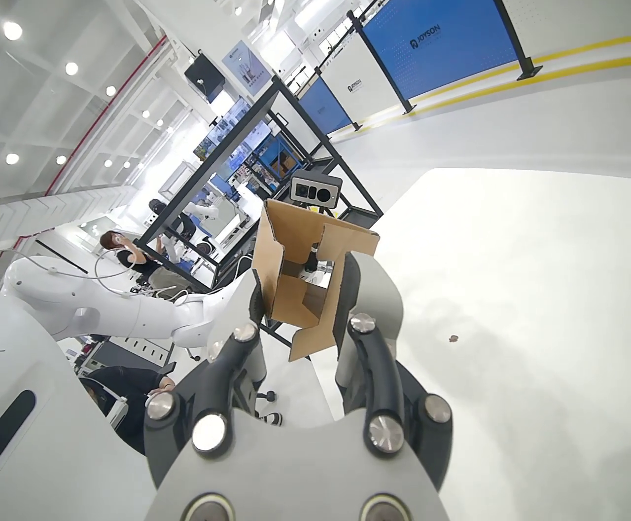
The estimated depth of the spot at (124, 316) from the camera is 453 millimeters.
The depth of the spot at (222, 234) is 2700 millimeters.
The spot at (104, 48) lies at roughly 3608 millimeters from the camera.
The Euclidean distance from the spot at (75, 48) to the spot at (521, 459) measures 5886 millimeters.
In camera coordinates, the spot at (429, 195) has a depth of 600 millimeters.
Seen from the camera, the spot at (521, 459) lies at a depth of 225 millimeters.
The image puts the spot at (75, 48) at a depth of 3219 millimeters.
